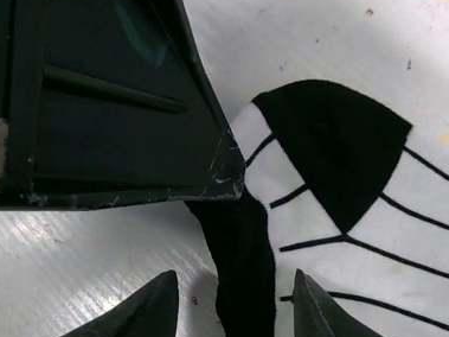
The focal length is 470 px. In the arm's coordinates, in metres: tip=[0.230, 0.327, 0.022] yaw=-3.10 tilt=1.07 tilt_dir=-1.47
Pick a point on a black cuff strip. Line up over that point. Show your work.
Black cuff strip: pixel (247, 259)
Spot straight below the gripper: (238, 288)
Offset right in the picture ≈ 0.002 m
Offset up in the picture ≈ 0.010 m
Picture right, in the arm's axes = (cos(yaw), sin(yaw)) = (cos(-3.10), sin(-3.10)) = (-0.999, -0.042)
Picture up, in the arm's axes = (-sin(yaw), cos(yaw)) = (0.042, -0.999)
Move = offset right * picture right + offset up * picture up = 0.002 * (-0.999, -0.042) + 0.010 * (0.042, -0.999) = (-0.002, -0.010) m
Target = tip + move = (0.230, 0.327) + (-0.002, -0.010) = (0.228, 0.317) m
Distance to move = sqrt((-0.002)^2 + (-0.010)^2) = 0.010 m
Already lined up (within 0.02 m)? 0.010 < 0.02, so yes
